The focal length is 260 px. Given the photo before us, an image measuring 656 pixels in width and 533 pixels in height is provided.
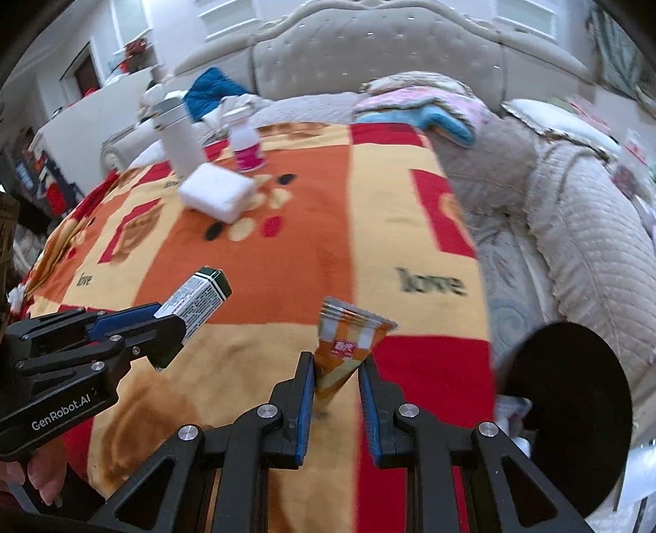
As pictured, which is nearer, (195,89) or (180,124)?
(180,124)

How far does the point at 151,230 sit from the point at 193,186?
0.417 ft

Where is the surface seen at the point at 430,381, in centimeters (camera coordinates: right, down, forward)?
(6.8, 7.5, 15.1)

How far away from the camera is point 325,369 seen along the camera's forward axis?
4.27 inches

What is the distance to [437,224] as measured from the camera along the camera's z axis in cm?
25.0

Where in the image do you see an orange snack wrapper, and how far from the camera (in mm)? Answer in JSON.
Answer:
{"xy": [345, 349], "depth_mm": 107}

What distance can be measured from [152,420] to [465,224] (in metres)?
0.356

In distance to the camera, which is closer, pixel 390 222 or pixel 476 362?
pixel 476 362

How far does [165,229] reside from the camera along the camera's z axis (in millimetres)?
327

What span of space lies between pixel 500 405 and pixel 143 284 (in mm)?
471

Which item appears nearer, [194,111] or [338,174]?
[338,174]

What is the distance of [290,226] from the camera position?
0.272 metres

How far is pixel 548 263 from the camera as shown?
703 mm

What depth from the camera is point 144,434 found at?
0.140m

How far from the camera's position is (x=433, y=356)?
162mm

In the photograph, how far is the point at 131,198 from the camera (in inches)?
17.98

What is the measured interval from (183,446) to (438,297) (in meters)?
0.193

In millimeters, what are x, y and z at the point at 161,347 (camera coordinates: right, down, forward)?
(-96, 44, 122)
